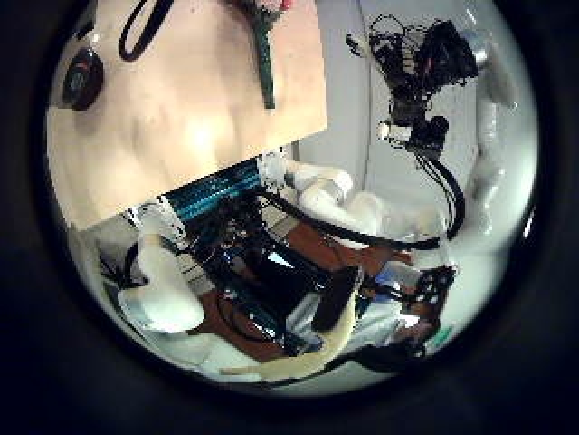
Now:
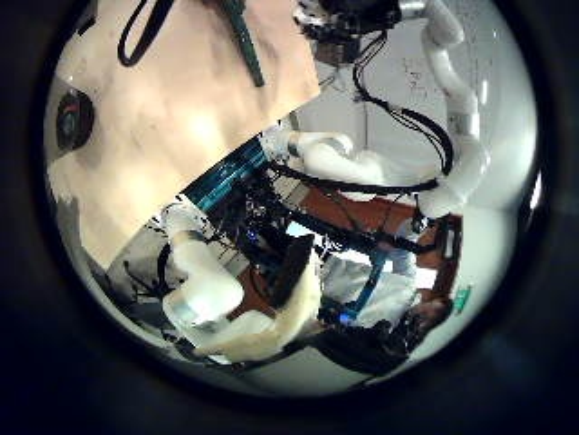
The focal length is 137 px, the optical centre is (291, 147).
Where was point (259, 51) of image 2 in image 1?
[276, 75]
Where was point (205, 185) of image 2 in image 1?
[190, 194]
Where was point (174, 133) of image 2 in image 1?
[172, 134]
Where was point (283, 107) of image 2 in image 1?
[288, 135]
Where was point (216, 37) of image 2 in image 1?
[236, 50]
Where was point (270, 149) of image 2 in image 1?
[266, 174]
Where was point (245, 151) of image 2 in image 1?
[239, 170]
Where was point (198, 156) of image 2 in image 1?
[189, 164]
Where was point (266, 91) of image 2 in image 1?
[274, 115]
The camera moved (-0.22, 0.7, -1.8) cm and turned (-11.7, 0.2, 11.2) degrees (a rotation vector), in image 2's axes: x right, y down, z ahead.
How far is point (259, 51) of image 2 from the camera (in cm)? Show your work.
Same point in image 1: (276, 75)
Lens distortion: too large to triangulate
Depth ≈ 40.9 cm
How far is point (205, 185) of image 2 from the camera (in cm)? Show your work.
Same point in image 1: (190, 194)
Lens distortion: too large to triangulate
Depth ≈ 38.8 cm
